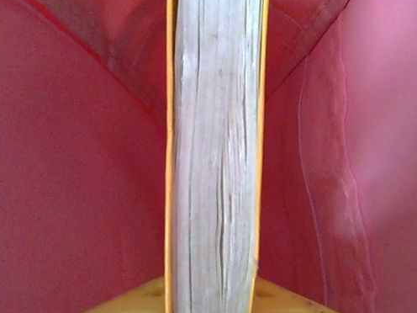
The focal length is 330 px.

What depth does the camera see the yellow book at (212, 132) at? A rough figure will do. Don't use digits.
Six centimetres
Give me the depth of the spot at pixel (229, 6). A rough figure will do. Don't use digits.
Five centimetres
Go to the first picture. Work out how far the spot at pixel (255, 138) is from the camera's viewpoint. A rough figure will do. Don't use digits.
Six centimetres
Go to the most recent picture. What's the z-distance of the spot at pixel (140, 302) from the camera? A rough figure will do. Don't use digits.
Seven centimetres
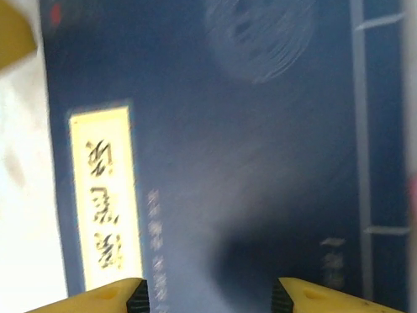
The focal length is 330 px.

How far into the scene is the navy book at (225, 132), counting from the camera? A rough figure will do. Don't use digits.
Ten centimetres
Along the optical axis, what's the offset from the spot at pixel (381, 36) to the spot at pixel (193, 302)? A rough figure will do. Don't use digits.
Three centimetres
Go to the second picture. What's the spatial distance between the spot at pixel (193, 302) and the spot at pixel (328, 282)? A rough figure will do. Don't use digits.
Five centimetres
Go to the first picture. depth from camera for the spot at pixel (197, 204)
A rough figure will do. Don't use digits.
Five centimetres
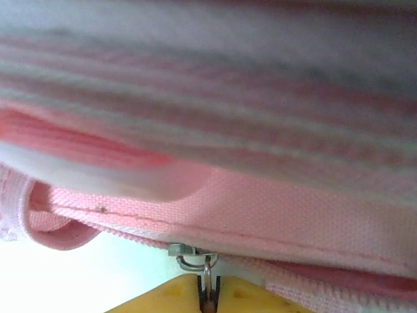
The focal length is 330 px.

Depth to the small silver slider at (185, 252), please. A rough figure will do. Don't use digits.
Eight centimetres
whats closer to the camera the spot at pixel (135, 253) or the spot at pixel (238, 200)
The spot at pixel (238, 200)
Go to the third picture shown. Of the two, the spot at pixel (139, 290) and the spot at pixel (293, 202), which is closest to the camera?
The spot at pixel (293, 202)
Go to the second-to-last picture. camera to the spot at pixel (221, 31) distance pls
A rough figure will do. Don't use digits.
Ten centimetres
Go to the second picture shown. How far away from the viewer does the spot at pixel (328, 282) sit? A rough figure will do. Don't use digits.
Nine centimetres
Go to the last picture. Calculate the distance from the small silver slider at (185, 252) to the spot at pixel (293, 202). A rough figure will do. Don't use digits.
Three centimetres
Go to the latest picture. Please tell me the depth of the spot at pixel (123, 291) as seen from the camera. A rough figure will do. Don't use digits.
Eleven centimetres
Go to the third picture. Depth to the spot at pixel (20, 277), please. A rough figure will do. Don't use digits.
Twelve centimetres
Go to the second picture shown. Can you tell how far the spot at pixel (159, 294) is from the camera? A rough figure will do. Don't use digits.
Twelve centimetres
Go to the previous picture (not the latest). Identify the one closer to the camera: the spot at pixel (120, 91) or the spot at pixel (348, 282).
The spot at pixel (348, 282)
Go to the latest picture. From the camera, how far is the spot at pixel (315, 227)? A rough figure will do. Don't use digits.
Seven centimetres
